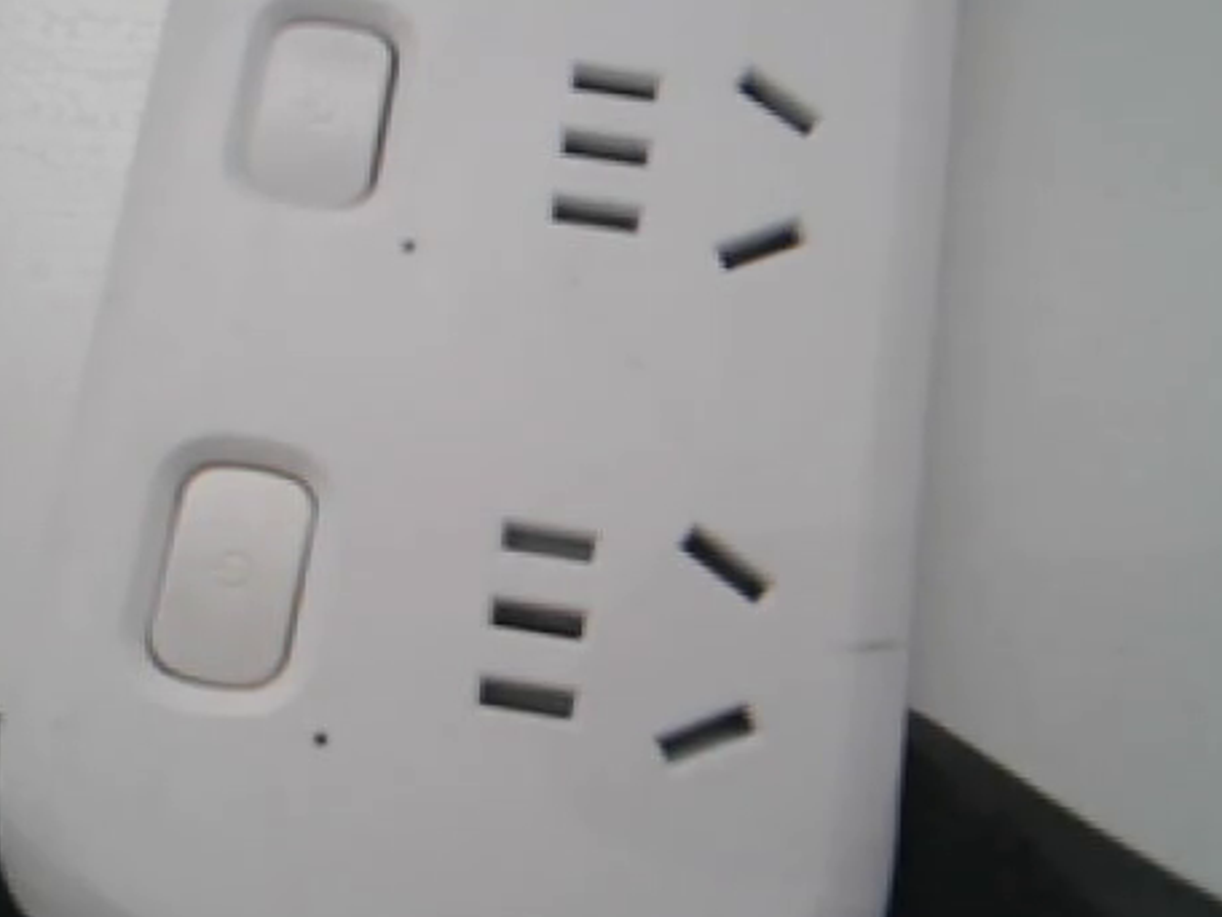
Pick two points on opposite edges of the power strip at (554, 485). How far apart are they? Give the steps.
Real span ≈ 6.5 cm
Opposite edges: (73, 452), (915, 510)
Span in pixels = √((915 - 73)² + (510 - 452)²) = 844 px
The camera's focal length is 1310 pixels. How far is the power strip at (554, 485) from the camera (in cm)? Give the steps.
Depth = focal length · real span / span in pixels = 1310 · 6.5 / 844 = 10.1 cm
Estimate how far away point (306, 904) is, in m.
0.09
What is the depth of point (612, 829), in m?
0.09
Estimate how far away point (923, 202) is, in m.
0.11
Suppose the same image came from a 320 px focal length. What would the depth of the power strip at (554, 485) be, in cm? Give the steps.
Depth = focal length · real span / span in pixels = 320 · 6.5 / 844 = 2.5 cm
